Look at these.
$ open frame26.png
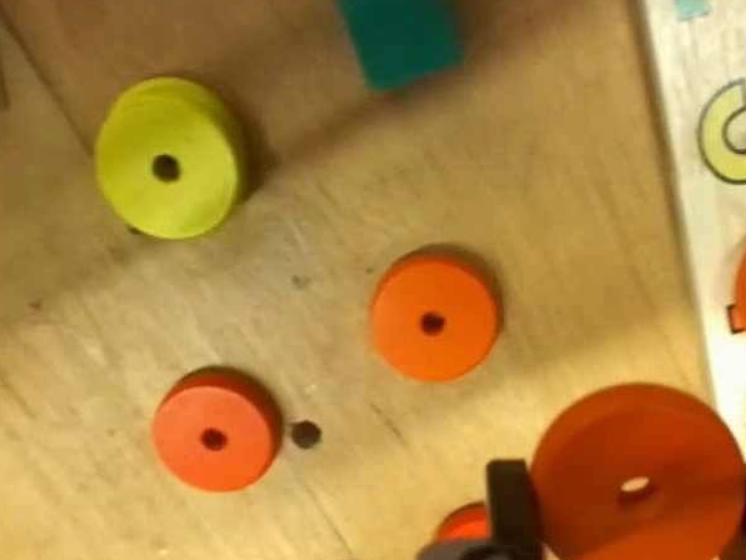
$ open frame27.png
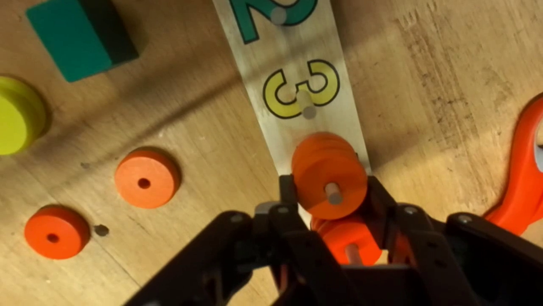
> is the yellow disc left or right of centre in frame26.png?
left
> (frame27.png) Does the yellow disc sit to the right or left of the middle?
left
